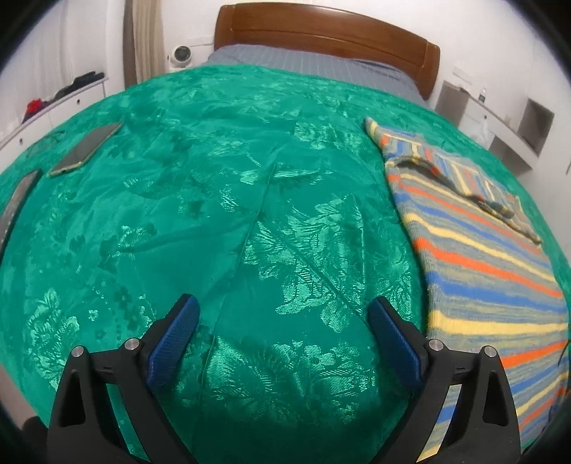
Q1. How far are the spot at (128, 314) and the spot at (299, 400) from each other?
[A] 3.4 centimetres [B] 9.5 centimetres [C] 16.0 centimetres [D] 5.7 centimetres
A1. B

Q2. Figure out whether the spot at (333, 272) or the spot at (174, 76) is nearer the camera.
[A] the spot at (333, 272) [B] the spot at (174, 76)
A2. A

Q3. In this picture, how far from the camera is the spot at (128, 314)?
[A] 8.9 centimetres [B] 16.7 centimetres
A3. A

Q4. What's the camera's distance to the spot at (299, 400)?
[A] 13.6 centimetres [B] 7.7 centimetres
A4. B

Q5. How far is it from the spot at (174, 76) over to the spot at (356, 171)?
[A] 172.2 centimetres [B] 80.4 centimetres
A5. B

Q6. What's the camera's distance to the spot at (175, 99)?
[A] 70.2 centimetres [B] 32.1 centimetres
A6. B

